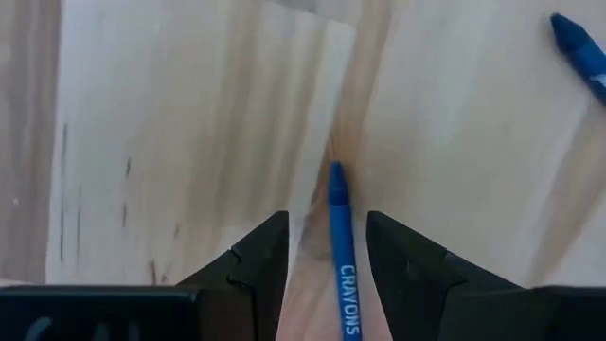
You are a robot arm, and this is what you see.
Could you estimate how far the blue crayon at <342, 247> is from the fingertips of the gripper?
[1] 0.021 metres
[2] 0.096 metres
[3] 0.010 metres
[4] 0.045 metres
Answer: [3]
